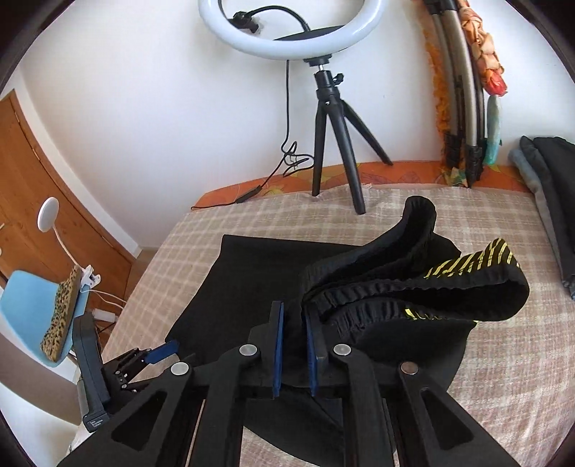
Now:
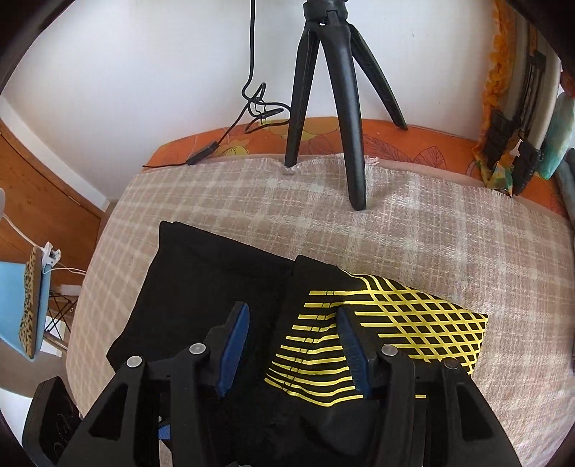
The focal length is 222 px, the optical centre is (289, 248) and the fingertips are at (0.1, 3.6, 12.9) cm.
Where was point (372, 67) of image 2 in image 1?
[360, 126]
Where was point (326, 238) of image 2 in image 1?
[342, 232]
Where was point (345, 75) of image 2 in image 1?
[342, 133]
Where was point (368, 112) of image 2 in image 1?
[365, 158]
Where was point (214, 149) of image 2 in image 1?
[258, 191]
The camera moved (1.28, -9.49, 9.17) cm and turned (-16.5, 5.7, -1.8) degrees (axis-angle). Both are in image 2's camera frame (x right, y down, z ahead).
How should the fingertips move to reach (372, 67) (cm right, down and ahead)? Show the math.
Same point in image 1: (360, 126)
Lens distortion: too large to triangulate
Depth ≈ 14.2 cm
Right of the camera ≈ 7.7 cm
Down from the camera ≈ -16.8 cm
Offset = (right, down, depth) − fingertips = (7.7, -16.8, 14.2) − (0.1, 3.6, 12.9) = (7.6, -20.4, 1.3) cm
Between the fingers? no
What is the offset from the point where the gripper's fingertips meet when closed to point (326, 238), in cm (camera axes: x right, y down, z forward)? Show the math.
Same point in image 1: (342, 232)
Lens distortion: small
Without the rotation = (342, 232) rotated by (16.5, -5.7, 1.8) degrees = (323, 167)
Shift in y = 167 − 238 = -71 px
Pixels from centre = 167 − 248 = -81 px
Depth = (focal length × move down − pixels from centre × move ahead) / shift = (222 × (-9.49) − (-81) × 9.17) / (-71) = (-2106.78 − (-742.77)) / (-71) = -1364.01 / (-71) = 19.2 cm
Right of the camera = (x − centre x) × depth / focal length = (326 − 289) × 19.2 / 222 = 3.2 cm
Down from the camera = (y − centre y) × depth / focal length = (238 − 248) × 19.2 / 222 = -0.9 cm
Offset = (right, down, depth) − fingertips = (3.2, -0.9, 19.2) − (0.1, 3.6, 12.9) = (3.1, -4.5, 6.3) cm
Between the fingers? no
